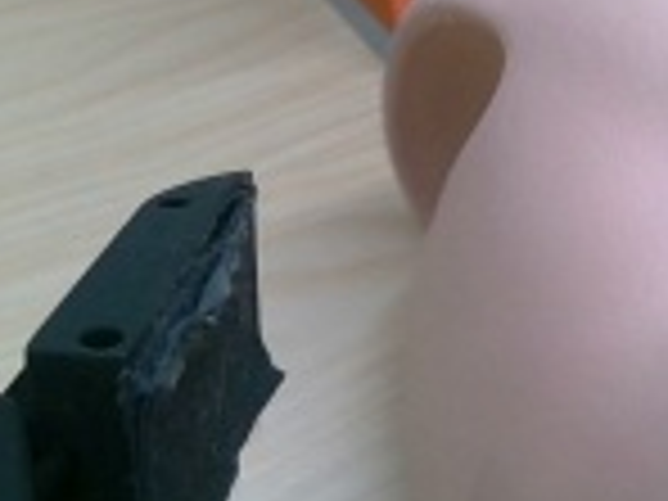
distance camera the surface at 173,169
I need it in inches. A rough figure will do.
11
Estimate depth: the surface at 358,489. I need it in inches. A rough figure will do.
8
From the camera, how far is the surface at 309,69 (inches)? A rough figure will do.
12
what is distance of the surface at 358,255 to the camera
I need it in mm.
249
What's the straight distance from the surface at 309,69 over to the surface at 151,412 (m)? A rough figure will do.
0.24
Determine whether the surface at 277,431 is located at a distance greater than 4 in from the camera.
Yes.
